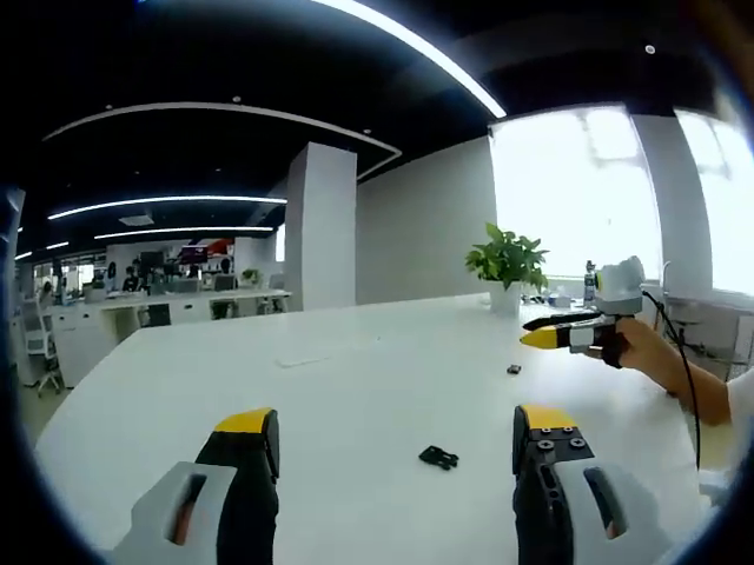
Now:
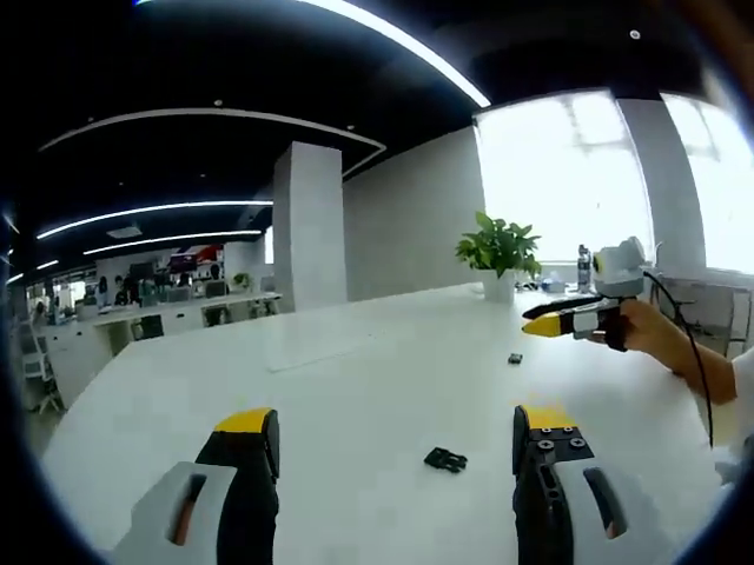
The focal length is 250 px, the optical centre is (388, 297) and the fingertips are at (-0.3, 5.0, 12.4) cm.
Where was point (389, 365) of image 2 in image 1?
[392, 368]
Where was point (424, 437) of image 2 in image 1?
[421, 436]
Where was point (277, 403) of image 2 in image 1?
[278, 400]
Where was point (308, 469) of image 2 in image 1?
[308, 460]
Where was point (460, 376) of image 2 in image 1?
[460, 382]
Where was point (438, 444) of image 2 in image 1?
[433, 443]
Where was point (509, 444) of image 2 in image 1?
[508, 445]
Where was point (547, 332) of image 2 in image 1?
[544, 344]
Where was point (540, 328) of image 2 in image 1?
[537, 341]
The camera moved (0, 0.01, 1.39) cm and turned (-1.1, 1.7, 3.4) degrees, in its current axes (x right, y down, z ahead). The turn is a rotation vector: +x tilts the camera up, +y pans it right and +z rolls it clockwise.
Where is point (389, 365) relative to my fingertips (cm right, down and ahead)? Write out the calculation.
Match in image 1: (392, 368)
Lens distortion: small
Without the rotation = (392, 368) rotated by (1.1, -1.7, -3.4) degrees = (389, 363)
Parallax in y = 363 - 365 = -2 px, too small to triangulate
Depth by eye ≈ 38.6 cm
Right of the camera ≈ 0.1 cm
Down from the camera ≈ 10.8 cm
Offset = (right, down, depth) - fingertips = (0.1, 10.8, 38.6) - (-0.3, 5.0, 12.4) = (0.4, 5.8, 26.2) cm
If I closed now, would that point be between the fingertips? no
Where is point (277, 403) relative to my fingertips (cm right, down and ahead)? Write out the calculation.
Match in image 1: (278, 400)
Lens distortion: too large to triangulate
Depth by eye ≈ 27.0 cm
Right of the camera ≈ -13.9 cm
Down from the camera ≈ 13.2 cm
Offset = (right, down, depth) - fingertips = (-13.9, 13.2, 27.0) - (-0.3, 5.0, 12.4) = (-13.6, 8.2, 14.6) cm
If I closed now, would that point be between the fingertips? no
